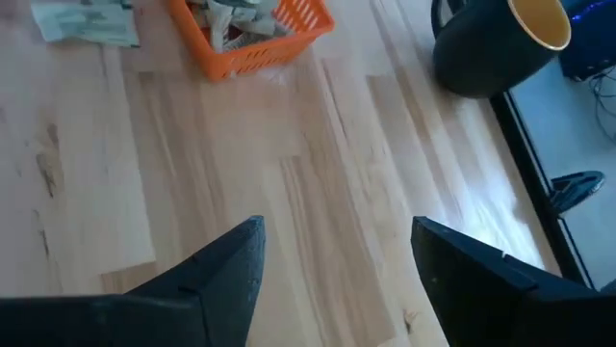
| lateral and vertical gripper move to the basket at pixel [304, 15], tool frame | Left 1.7 centimeters / up 9.1 centimeters. |
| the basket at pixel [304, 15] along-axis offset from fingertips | 21.8 centimeters. |
